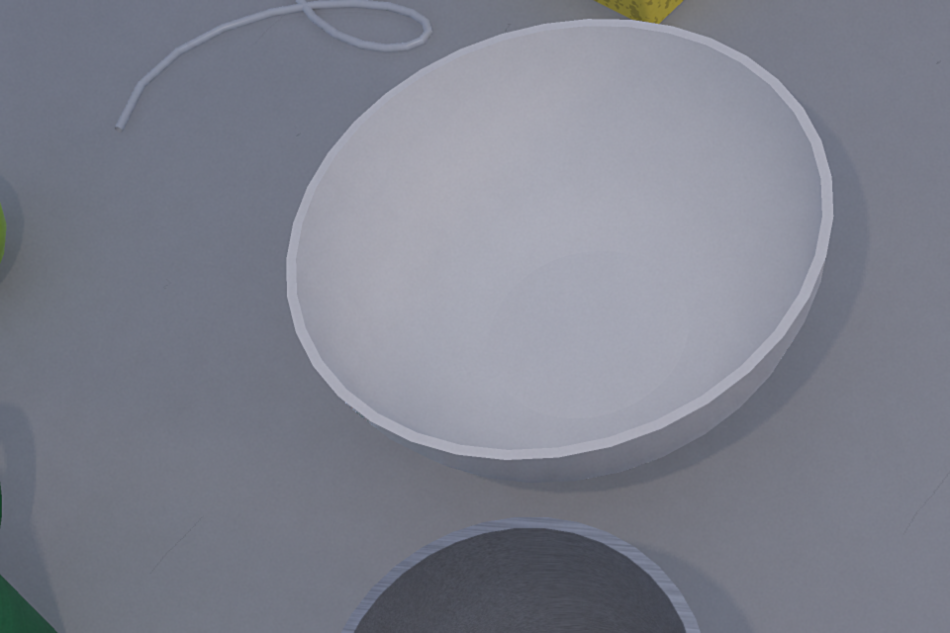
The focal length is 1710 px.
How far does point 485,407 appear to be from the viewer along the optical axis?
52.2cm

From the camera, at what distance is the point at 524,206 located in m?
0.557

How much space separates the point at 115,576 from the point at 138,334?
0.092 m

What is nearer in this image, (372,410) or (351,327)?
(372,410)

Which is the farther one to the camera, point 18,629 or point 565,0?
point 565,0

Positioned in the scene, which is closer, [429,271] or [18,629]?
[18,629]

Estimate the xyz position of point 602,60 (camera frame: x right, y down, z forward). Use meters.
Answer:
(0.040, -0.080, 0.537)

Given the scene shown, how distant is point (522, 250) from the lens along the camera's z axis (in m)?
0.555

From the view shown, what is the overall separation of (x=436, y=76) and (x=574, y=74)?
0.144 ft

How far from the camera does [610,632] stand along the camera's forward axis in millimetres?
451

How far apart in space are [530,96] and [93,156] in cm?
18.4

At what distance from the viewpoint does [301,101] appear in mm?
628

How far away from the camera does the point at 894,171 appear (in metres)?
0.545

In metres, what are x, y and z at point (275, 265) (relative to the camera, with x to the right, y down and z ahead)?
(-0.068, -0.017, 0.584)

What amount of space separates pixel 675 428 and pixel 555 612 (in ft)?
0.189

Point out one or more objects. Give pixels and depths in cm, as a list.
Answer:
- bowl [562,248]: 55.3 cm

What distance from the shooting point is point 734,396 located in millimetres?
448

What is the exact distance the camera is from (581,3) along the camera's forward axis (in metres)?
0.623
